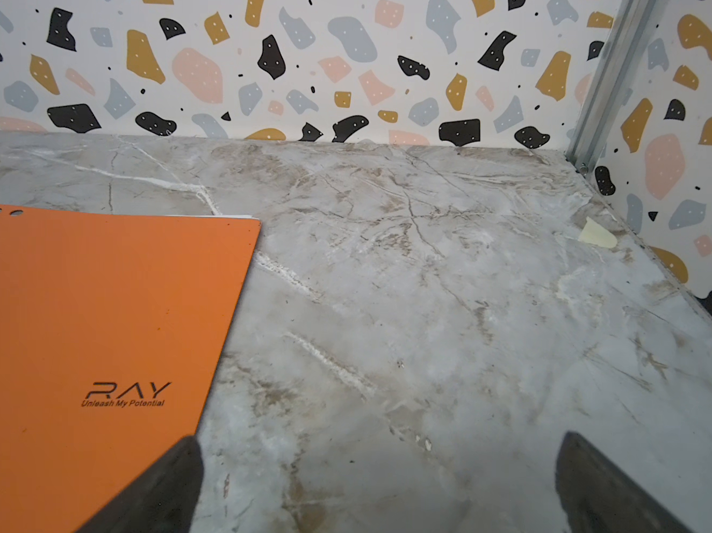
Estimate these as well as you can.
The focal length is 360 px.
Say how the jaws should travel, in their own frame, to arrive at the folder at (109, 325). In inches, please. left: 6.7 in; down: 2.3 in; forward: 4.9 in
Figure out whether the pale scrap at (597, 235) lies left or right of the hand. right
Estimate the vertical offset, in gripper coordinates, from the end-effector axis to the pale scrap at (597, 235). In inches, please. down: 2.0 in
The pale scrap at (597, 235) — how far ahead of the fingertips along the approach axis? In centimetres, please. 23.2 cm
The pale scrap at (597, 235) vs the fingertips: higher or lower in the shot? higher
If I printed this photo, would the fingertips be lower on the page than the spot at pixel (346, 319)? yes
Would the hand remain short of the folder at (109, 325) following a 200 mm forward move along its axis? no
